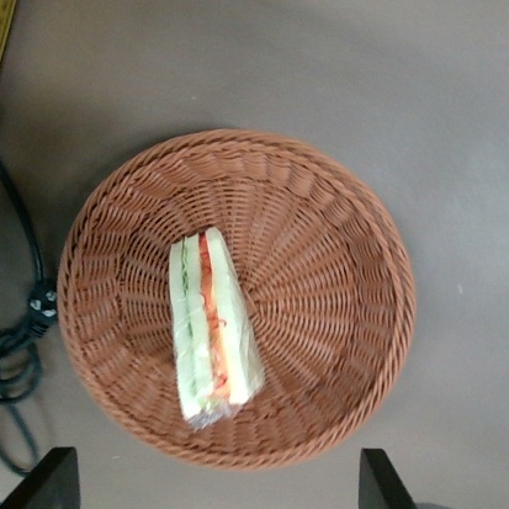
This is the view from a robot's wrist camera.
the basket at pixel column 311, row 237 width across:
289 mm
